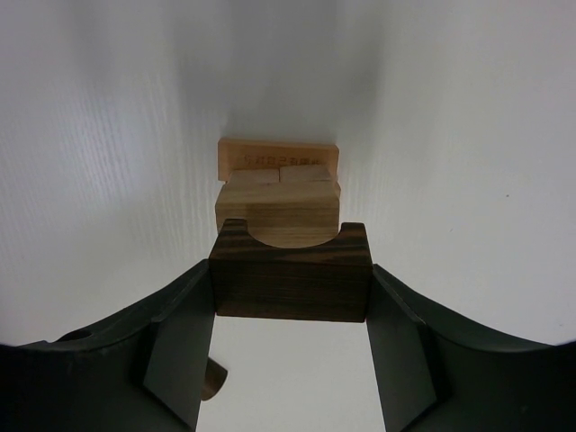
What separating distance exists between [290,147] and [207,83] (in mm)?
62

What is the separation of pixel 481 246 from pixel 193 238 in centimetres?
21.7

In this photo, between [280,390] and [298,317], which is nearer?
[298,317]

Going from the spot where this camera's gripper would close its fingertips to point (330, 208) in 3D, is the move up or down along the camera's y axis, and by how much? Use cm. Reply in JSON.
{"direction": "up", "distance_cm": 2.7}

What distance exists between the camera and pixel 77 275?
0.859 feet

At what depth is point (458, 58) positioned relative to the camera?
0.212m

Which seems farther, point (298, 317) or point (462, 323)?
point (298, 317)

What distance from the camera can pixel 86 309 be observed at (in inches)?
10.83

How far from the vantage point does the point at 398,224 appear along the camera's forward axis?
10.19 inches

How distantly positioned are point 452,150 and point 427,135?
2.1cm

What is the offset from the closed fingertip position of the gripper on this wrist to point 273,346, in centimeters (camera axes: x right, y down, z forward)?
(-1.6, 8.6, 15.3)

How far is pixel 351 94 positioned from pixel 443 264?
0.150 m

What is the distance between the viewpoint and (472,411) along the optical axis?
0.200ft

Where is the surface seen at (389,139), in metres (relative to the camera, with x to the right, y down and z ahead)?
(0.062, -0.053, 0.232)

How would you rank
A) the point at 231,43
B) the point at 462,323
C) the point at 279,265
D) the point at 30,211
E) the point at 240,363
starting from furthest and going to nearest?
the point at 240,363
the point at 30,211
the point at 231,43
the point at 279,265
the point at 462,323

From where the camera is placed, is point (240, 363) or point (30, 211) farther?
point (240, 363)

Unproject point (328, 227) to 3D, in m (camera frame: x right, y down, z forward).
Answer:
(0.017, 0.003, 0.173)

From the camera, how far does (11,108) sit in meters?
0.210

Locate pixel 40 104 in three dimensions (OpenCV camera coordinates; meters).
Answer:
(-0.153, -0.069, 0.210)

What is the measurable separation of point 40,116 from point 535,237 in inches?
13.91

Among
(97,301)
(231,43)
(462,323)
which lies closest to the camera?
(462,323)

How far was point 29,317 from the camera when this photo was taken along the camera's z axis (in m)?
0.276

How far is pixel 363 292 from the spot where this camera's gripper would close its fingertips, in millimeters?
34

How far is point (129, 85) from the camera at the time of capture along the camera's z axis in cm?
20.9

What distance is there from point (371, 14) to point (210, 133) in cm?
11.8

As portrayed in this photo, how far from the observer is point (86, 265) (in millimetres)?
259

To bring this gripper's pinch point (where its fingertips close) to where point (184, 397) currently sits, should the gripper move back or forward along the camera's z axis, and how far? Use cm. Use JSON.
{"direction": "back", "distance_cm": 4.6}
